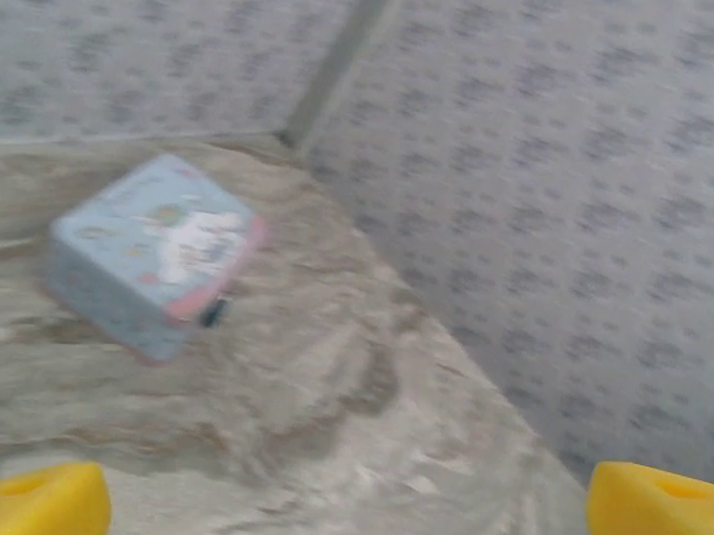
- How far away does point (646, 231) sit from the point where this was shot? I need it in mm. Number only.
= 643
- Is point (691, 370) farther from the camera than point (77, 167)?
= Yes.
- Is point (169, 156) nearer the camera than point (594, 456) is?
= Yes.
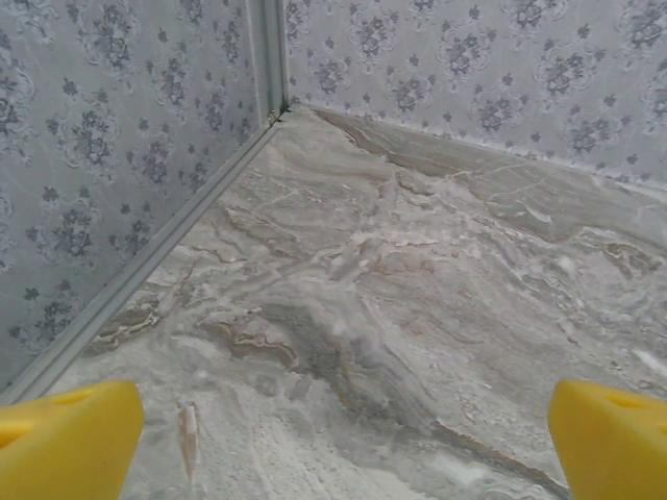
- How far away does point (179, 150) sit from the point where this was shot? I need it in mm. Number only.
= 472
- Is point (414, 99) farther from the camera than point (343, 367)?
= Yes.
- Is point (508, 141) nearer the camera than point (232, 421) is?
= No.
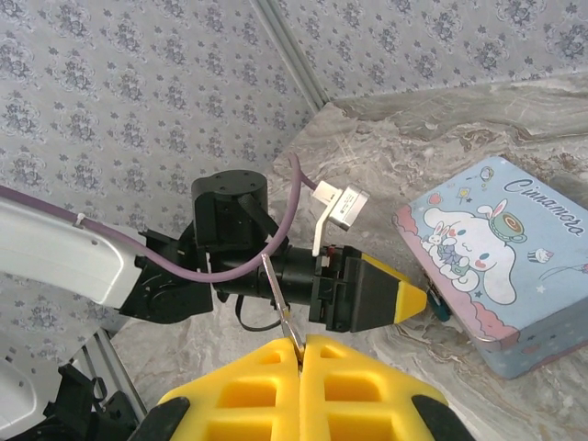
- How far away does point (491, 377) sit from the point where this was shot? I need it in mm. Number only.
= 304
- Is point (113, 112) farther from the camera than point (420, 236)?
= Yes.
- Is point (413, 154) nearer the camera than point (392, 40) is?
= Yes.
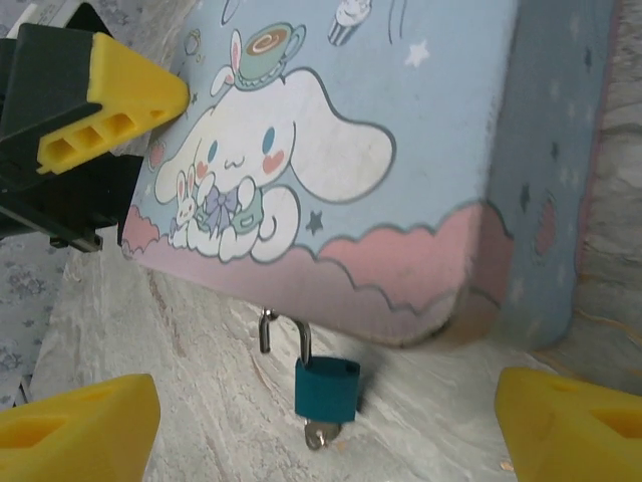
- How far away does point (306, 249) sit from the point where this was shot? I need it in mm. Number only.
= 89
- Is point (189, 22) farther from the camera than point (320, 145)?
= Yes.
- Is point (195, 82) nearer the camera than point (297, 39) is?
= No.
